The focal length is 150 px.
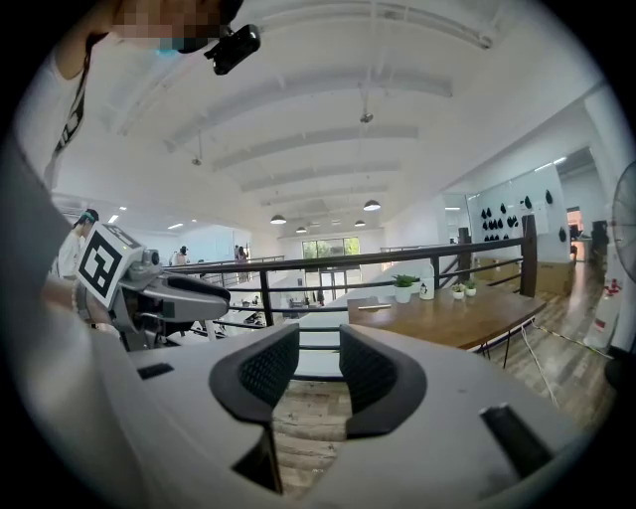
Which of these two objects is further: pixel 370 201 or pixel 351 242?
pixel 351 242

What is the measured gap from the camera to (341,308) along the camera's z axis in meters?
1.157

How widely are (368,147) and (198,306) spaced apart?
4583 millimetres

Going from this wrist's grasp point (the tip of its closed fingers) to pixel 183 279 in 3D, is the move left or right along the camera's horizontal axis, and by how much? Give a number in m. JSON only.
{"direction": "left", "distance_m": 0.182}

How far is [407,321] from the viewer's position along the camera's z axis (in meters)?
0.583

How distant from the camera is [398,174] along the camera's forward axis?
4504 mm

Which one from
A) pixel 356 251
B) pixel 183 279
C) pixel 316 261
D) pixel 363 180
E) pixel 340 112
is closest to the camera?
pixel 183 279

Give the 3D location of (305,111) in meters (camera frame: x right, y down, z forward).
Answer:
(-0.245, -2.805, 2.381)

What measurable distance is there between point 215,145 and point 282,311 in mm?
4069

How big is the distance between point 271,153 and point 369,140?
2.546m

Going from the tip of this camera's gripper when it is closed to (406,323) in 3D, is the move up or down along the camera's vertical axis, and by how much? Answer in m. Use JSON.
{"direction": "down", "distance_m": 0.272}

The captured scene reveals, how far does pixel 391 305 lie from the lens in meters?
0.783

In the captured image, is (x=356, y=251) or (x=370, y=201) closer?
(x=370, y=201)

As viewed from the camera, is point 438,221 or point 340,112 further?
point 438,221

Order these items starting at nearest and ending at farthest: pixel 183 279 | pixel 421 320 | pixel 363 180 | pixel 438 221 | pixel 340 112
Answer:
pixel 183 279
pixel 421 320
pixel 340 112
pixel 438 221
pixel 363 180

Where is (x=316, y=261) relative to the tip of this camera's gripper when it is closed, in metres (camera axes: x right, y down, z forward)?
(-0.002, 0.037, 1.043)

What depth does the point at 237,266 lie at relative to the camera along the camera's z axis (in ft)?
4.149

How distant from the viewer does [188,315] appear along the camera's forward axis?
0.411 ft

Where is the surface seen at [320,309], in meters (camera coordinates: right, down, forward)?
(0.023, 0.490, 1.183)

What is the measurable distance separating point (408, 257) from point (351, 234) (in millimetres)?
6545

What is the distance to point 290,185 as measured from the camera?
203.83 inches

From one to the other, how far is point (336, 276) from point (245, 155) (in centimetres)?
728.5

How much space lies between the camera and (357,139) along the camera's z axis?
318.2 centimetres

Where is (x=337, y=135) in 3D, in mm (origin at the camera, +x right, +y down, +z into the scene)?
(476, -2775, 3087)

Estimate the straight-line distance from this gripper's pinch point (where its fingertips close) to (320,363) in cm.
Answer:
150.5

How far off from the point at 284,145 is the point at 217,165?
2.103 meters

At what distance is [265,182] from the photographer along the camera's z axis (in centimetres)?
487.2
